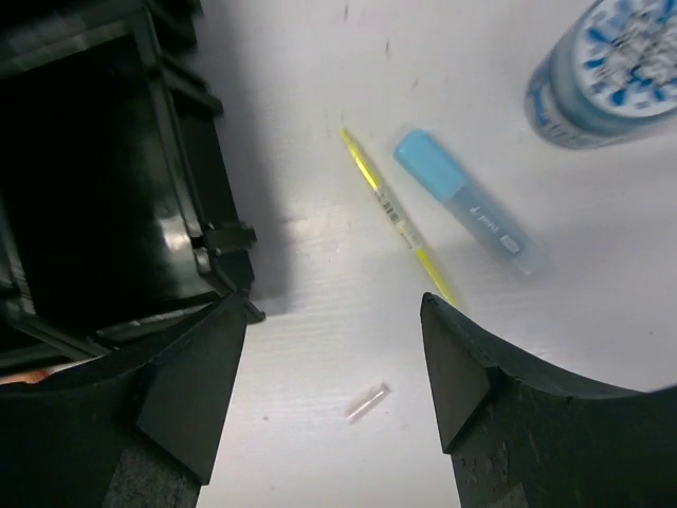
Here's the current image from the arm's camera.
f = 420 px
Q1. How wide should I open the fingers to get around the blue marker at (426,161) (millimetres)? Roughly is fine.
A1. 21 mm, roughly.

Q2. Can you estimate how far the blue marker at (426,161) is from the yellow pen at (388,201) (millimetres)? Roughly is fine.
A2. It comes to 35 mm.

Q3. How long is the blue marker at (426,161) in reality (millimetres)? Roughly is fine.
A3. Maybe 115 mm.

